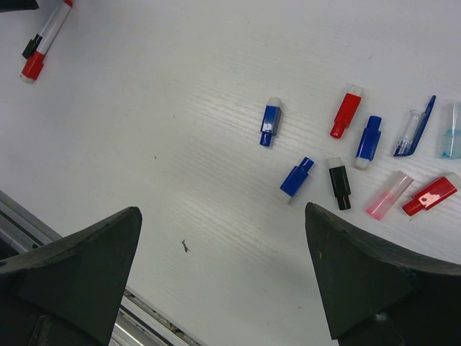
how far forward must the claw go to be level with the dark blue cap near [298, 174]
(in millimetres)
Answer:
64 millimetres
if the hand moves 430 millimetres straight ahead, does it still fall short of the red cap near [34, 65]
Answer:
no
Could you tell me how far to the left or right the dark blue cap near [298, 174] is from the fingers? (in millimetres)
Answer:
right by 59 millimetres
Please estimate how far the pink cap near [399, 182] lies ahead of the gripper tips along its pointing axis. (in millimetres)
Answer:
46 millimetres
